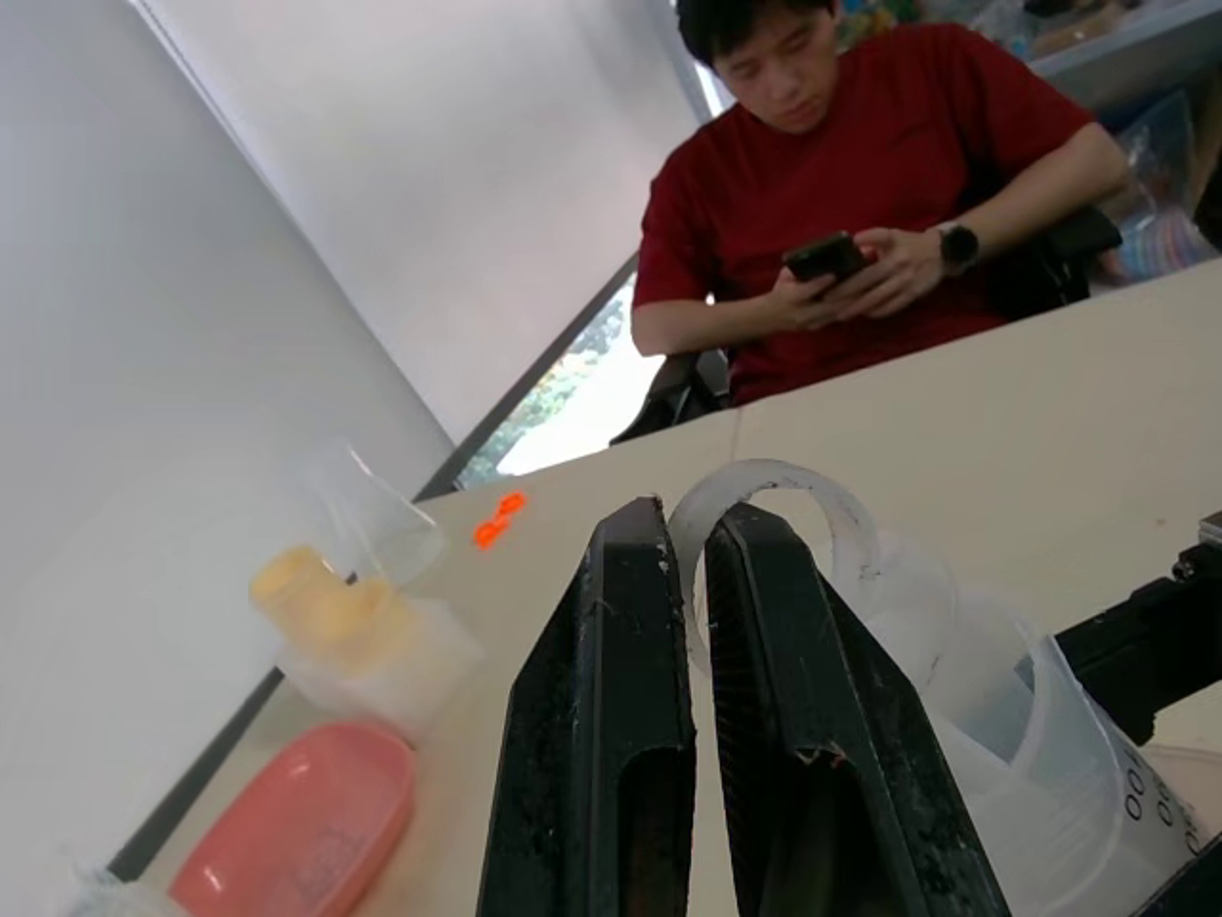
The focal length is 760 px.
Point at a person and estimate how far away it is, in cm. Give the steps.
Position in the image: (860, 180)
Endpoints: (652, 181), (1027, 242)
Size in pixels = √((1027 - 652)² + (242 - 181)²) = 380 px
True size ≈ 51.3 cm
Depth = focal length · true size / size in pixels = 760 · 51.3 / 380 = 102.6 cm
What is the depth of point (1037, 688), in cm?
11.3
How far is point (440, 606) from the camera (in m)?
0.50
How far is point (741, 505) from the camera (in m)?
0.09
